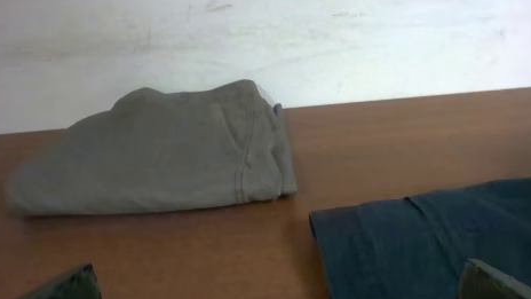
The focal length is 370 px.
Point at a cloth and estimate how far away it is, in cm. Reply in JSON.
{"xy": [182, 150], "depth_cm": 46.2}
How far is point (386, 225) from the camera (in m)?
0.324
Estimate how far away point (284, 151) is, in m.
0.466
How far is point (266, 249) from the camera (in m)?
0.351
